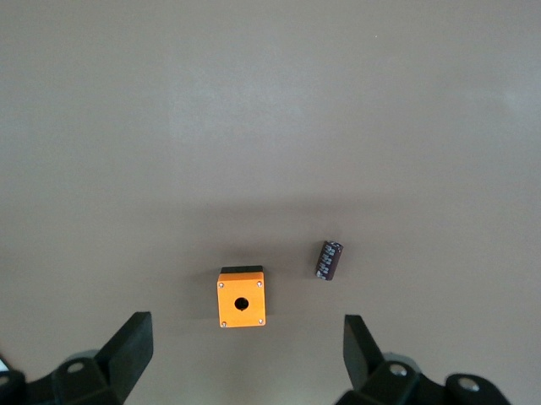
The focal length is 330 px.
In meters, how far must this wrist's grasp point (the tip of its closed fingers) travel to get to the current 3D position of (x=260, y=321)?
0.370

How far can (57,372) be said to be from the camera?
0.105 m

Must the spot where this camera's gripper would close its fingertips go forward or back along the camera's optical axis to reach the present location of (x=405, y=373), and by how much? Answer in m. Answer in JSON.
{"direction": "back", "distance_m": 0.062}

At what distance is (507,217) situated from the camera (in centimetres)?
56.9

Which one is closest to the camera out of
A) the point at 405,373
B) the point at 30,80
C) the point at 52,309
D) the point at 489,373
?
the point at 405,373

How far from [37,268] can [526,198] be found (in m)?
0.848

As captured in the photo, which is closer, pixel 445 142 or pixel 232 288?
pixel 232 288

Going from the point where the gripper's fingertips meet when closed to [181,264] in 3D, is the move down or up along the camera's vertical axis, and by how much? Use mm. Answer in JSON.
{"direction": "down", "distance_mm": 44}

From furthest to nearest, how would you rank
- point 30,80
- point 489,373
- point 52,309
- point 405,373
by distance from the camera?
point 489,373 > point 52,309 > point 30,80 > point 405,373

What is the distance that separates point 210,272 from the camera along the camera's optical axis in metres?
0.562

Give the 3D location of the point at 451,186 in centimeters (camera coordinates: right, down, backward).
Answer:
(30.6, -3.0, -55.5)

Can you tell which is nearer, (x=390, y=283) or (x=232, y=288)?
(x=232, y=288)

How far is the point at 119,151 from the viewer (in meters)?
0.520

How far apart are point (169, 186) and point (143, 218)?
70mm

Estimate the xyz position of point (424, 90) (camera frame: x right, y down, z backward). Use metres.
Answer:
(0.246, -0.183, -0.525)

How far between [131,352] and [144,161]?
442 millimetres

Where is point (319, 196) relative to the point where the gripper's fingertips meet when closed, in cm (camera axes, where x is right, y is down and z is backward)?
(8.8, -7.3, -38.4)

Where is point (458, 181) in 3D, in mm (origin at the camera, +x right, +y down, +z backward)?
(317, -38, -554)

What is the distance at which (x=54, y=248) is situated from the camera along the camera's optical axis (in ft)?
1.779

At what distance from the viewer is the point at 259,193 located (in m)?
0.542

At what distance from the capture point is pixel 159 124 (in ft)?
1.691

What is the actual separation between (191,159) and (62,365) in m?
0.442

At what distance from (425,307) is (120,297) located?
0.543 metres

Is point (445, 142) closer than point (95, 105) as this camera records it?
No

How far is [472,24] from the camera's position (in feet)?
1.678

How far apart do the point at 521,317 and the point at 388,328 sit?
254mm

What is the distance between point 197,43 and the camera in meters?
0.497
